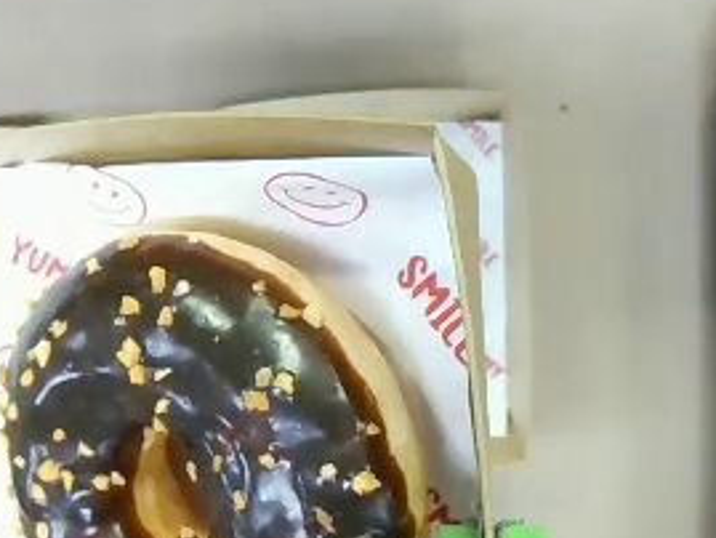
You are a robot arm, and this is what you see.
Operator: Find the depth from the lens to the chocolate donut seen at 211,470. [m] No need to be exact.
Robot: 0.15 meters
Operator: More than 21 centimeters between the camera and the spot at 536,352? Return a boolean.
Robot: true
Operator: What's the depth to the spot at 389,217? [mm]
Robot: 139 millimeters
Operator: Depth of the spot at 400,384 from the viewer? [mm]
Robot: 144 millimeters
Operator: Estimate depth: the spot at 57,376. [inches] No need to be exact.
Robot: 6 inches
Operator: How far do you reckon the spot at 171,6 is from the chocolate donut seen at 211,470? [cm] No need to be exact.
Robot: 29 centimeters
